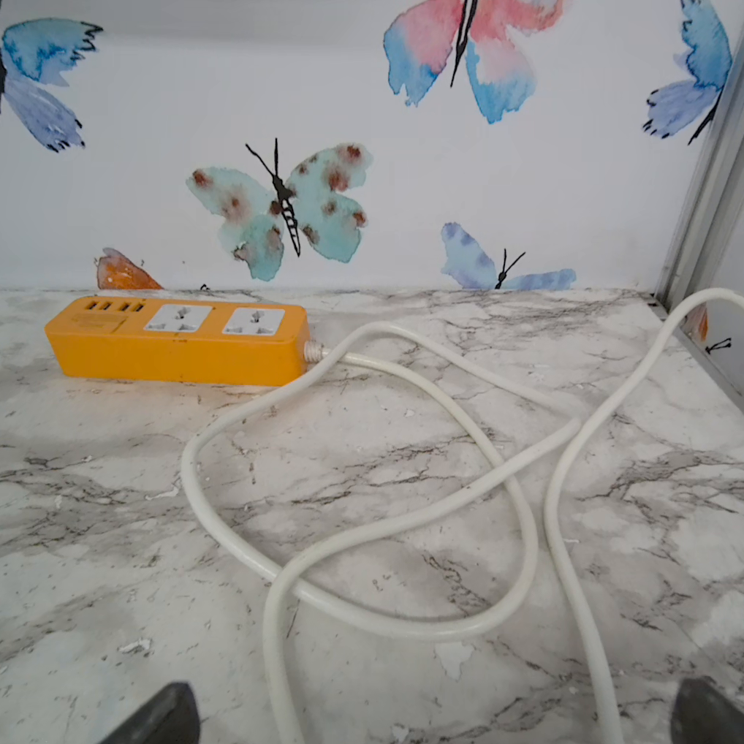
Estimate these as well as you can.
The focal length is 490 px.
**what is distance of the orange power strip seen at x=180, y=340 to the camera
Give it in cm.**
roughly 30.8 cm

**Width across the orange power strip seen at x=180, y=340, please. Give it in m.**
roughly 0.056 m

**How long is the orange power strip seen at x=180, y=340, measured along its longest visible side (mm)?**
roughly 164 mm

